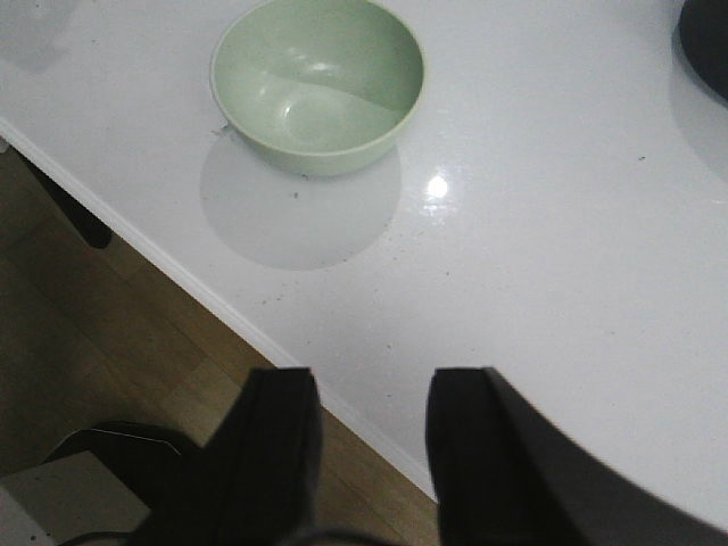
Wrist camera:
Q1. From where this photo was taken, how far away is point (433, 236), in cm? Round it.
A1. 37 centimeters

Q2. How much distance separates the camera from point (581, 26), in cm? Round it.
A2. 45 centimeters

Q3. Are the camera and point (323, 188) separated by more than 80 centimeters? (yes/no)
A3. No

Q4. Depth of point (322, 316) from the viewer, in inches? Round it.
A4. 13 inches

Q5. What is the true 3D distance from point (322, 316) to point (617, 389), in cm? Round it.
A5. 18 centimeters

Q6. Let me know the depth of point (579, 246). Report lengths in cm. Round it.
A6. 37 centimeters

